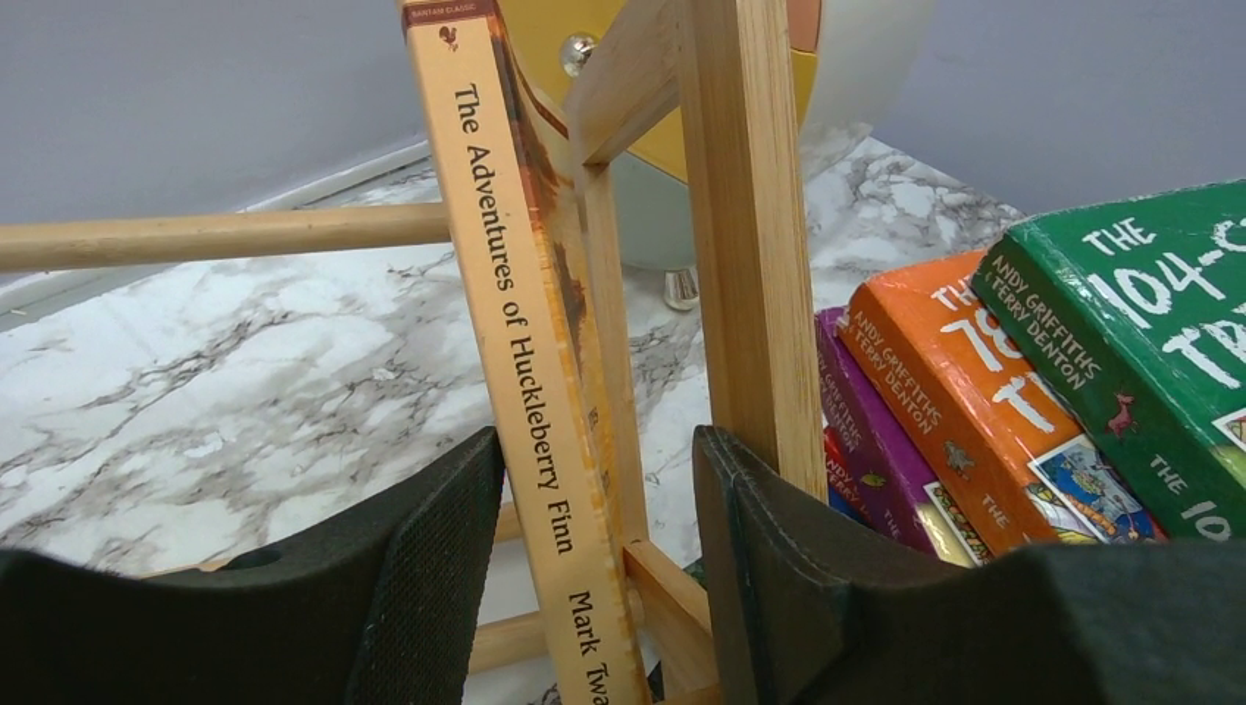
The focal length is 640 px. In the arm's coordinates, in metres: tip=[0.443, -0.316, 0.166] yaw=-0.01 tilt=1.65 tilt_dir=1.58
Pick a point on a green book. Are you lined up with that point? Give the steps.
Green book: at (1110, 279)
Spot straight below the gripper: (554, 663)
Gap right in the picture ≈ 0.115 m
Gap up in the picture ≈ 0.024 m
Picture right, in the arm's axes = (cos(yaw), sin(yaw)) = (cos(-0.01), sin(-0.01)) = (1.000, -0.010)
Picture up, in the arm's axes = (-sin(yaw), cos(yaw)) = (0.010, 1.000)
Move = gap right × picture right + gap up × picture up = 0.115 × (1.000, -0.010) + 0.024 × (0.010, 1.000) = (0.115, 0.023) m
Target = tip + move = (0.443, -0.316) + (0.115, 0.023) = (0.558, -0.293) m
Distance to move = √(0.115² + 0.023²) = 0.117 m
Lined up (within 0.02 m)? 0.117 ≥ 0.02, so no
